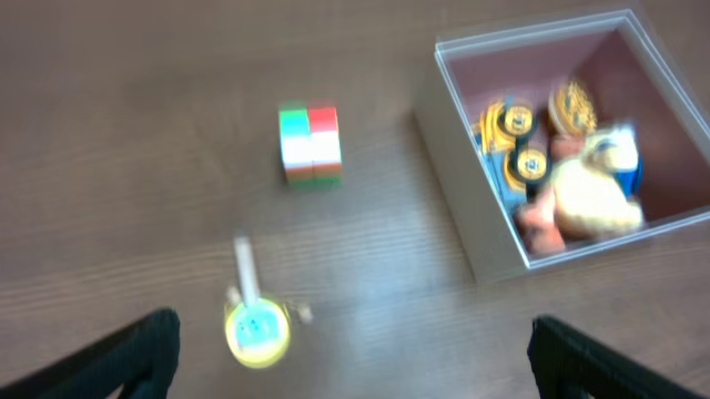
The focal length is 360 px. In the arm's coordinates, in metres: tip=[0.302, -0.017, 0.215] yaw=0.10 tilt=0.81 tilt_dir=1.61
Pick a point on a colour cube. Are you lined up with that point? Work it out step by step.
Colour cube: at (308, 122)
Going straight down, the gripper lands at: (339, 329)
Error right in the image: about -0.032 m
Error up in the image: about 0.170 m
Image right, in the arm's axes = (cos(yaw), sin(yaw)) = (cos(0.10), sin(0.10)) = (0.995, 0.100)
Image up, in the arm's axes = (-sin(yaw), cos(yaw)) = (-0.100, 0.995)
Move = error right * image right + error up * image up = -0.032 * (0.995, 0.100) + 0.170 * (-0.100, 0.995) = (-0.049, 0.166) m
Goal = tip + move = (0.302, -0.017) + (-0.049, 0.166) = (0.253, 0.149) m
Length of the move = sqrt((-0.049)^2 + 0.166^2) = 0.173 m
Lined up (within 0.02 m)? 0.173 >= 0.02, so no
